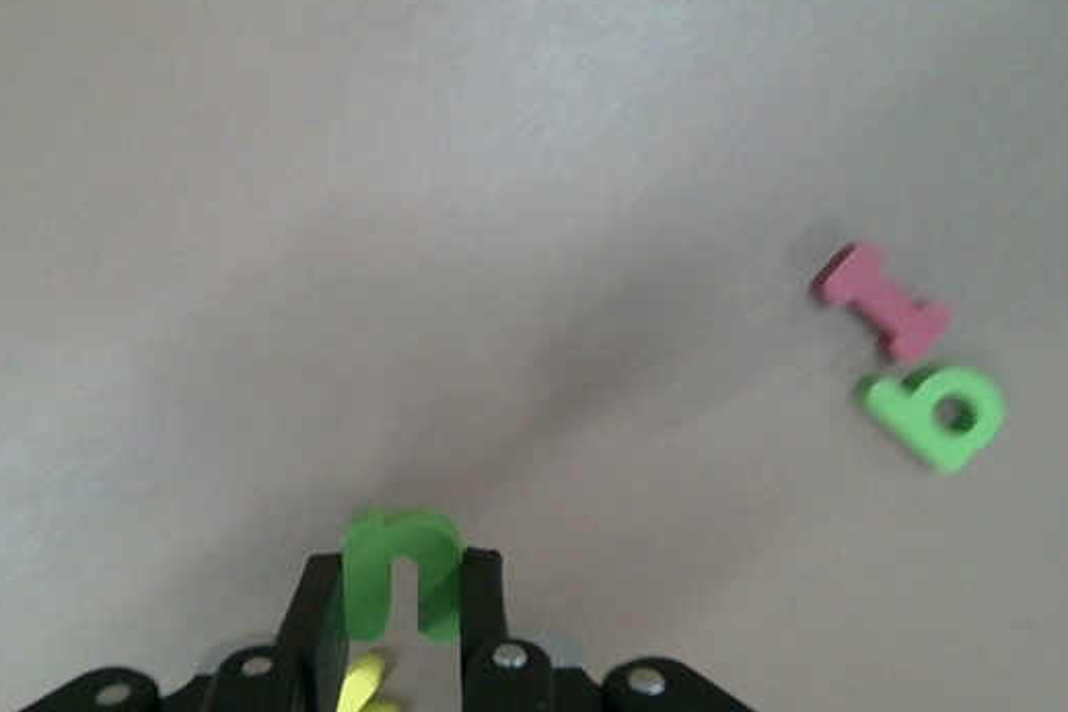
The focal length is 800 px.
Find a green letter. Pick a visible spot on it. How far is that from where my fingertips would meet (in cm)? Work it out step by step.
Where the fingertips would meet: at (402, 593), depth ≈ 16.4 cm
Green letter: at (906, 408), depth ≈ 20.4 cm
Forward = object depth − fingertip depth = 20.4 − 16.4 = 4.0 cm
Right of the fingertips ≈ 12.7 cm
Down from the fingertips ≈ -3.3 cm
Distance = √(forward² + right² + down²) = √(4.0² + 12.7² + (-3.3)²) = 13.7 cm
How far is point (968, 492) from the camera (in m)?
0.213
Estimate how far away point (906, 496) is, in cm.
21.5
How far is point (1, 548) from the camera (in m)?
0.232
